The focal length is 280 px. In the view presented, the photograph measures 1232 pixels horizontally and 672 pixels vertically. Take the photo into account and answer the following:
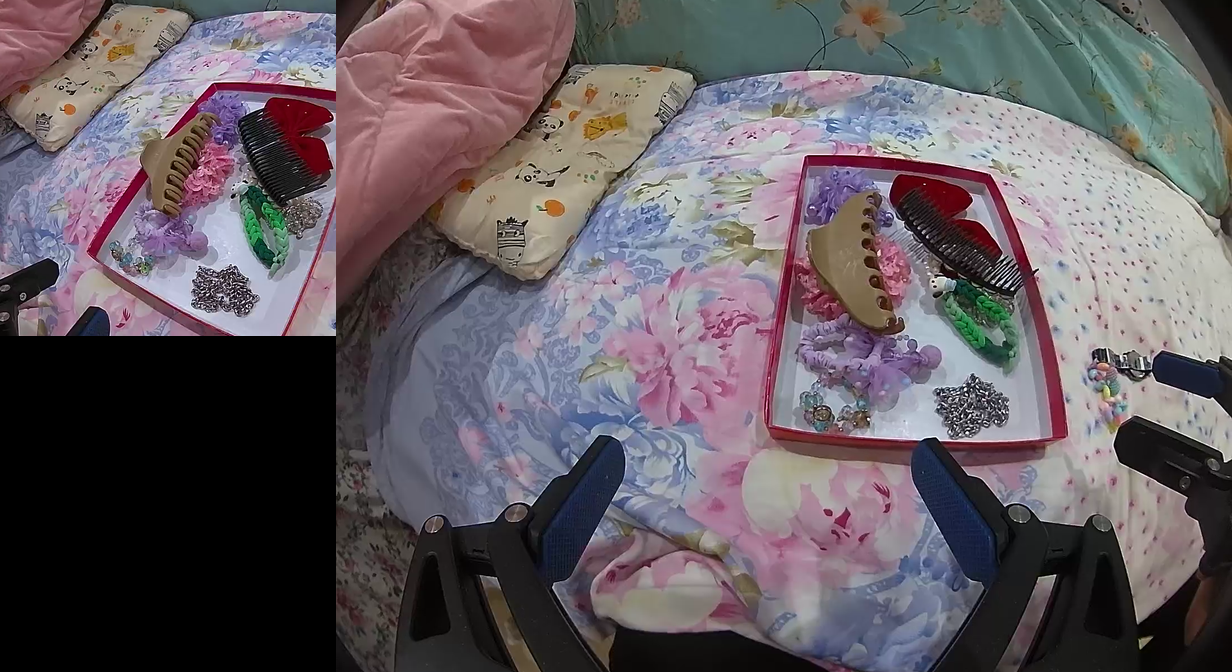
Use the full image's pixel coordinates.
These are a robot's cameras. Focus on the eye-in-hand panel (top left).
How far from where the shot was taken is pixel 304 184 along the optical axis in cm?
21.0

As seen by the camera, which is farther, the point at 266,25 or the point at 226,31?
the point at 226,31

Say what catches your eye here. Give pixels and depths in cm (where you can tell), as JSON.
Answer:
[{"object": "animal-print pillow", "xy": [100, 64], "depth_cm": 62.9}, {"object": "green braided band", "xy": [262, 229]}, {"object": "red bow", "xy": [313, 154], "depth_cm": 25.2}, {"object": "red-rimmed white tray", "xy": [284, 295], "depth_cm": 19.3}, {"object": "silver chain", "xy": [226, 291]}]

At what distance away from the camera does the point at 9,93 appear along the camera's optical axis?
53.7 cm

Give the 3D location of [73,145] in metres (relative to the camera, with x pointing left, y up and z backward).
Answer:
(0.179, 0.047, -0.517)

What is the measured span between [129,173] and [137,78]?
1.008ft

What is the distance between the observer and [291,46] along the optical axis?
43.8 cm

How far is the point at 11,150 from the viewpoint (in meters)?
0.58

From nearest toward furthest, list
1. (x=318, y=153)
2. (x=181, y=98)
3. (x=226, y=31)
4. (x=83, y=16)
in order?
1. (x=318, y=153)
2. (x=181, y=98)
3. (x=226, y=31)
4. (x=83, y=16)

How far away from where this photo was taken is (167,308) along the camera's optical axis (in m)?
0.23

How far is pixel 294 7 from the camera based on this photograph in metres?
0.45

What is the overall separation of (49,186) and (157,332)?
13.23 inches

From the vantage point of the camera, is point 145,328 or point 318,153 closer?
point 145,328

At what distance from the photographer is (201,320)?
0.20 meters

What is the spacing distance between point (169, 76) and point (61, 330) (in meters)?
0.47

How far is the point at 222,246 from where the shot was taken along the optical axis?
0.25m

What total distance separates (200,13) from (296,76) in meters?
0.35

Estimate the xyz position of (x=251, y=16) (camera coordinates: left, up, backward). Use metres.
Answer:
(-0.149, 0.319, -0.502)
